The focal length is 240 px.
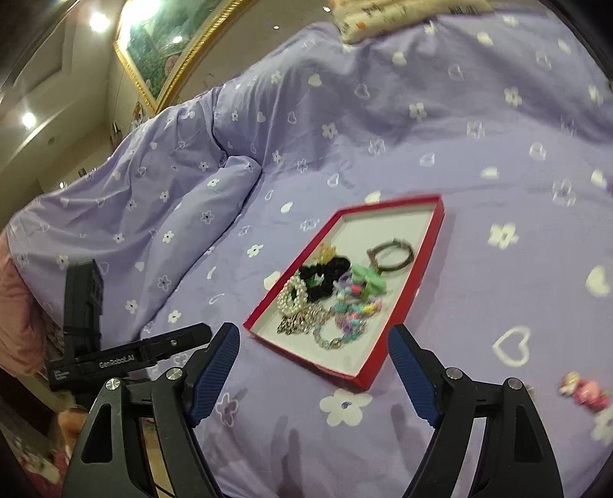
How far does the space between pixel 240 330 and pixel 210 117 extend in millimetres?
908

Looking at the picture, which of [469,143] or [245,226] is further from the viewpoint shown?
[245,226]

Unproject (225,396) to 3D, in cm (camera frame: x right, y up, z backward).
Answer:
(-10.4, -16.1, -23.9)

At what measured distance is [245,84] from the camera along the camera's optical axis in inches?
25.20

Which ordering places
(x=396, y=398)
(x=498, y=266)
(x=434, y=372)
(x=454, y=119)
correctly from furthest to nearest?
(x=454, y=119) → (x=498, y=266) → (x=396, y=398) → (x=434, y=372)

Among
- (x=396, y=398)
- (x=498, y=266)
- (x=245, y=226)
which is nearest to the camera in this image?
(x=396, y=398)

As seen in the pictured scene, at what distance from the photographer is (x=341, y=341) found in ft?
0.807

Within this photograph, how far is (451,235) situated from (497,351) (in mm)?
175

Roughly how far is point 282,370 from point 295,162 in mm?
606

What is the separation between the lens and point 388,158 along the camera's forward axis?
1.584 ft

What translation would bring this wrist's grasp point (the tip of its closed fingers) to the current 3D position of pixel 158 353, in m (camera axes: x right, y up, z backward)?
(-0.113, -0.030, -0.008)

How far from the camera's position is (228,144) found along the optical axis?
32.98 inches

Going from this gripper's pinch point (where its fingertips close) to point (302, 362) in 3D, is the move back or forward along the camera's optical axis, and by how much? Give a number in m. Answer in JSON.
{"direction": "forward", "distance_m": 0.106}

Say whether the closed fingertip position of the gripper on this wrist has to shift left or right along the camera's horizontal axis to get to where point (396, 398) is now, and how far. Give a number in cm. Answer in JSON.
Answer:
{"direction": "right", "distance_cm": 6.9}

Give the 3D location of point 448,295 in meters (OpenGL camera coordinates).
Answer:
(0.144, -0.034, -0.217)

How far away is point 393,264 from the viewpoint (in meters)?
0.298

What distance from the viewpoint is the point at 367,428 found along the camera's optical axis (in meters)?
0.146

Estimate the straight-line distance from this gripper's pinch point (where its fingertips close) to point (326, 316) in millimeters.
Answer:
163

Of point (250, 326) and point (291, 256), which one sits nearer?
point (250, 326)

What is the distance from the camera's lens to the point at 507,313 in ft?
0.529

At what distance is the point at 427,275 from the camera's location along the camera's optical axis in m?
0.252

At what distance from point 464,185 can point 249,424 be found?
0.449m

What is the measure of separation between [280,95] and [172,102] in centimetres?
113.1

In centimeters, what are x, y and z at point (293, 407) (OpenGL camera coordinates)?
(-1.7, -13.6, -19.2)

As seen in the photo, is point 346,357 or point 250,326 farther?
point 250,326

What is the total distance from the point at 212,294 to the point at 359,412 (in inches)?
16.69

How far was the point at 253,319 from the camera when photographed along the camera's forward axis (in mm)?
341
